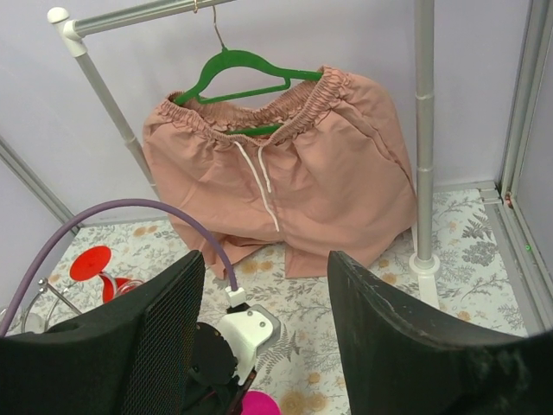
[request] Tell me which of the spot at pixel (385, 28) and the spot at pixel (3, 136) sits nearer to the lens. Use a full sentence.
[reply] Of the spot at pixel (3, 136) and the spot at pixel (385, 28), the one nearer the lens is the spot at pixel (385, 28).
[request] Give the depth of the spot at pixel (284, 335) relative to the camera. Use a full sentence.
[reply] The estimated depth of the spot at pixel (284, 335) from the camera is 700 mm.
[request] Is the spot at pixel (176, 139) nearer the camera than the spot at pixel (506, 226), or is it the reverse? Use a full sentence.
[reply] Of the spot at pixel (176, 139) and the spot at pixel (506, 226), the lower depth value goes to the spot at pixel (176, 139).
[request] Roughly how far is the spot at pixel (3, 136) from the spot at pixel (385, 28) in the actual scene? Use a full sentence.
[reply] The distance separating the spot at pixel (3, 136) and the spot at pixel (385, 28) is roughly 942 mm.
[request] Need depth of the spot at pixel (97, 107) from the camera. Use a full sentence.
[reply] From the lens, the spot at pixel (97, 107) is about 840 mm away.
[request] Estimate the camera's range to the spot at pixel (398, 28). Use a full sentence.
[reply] From where the picture was taken, the spot at pixel (398, 28) is about 650 mm away.
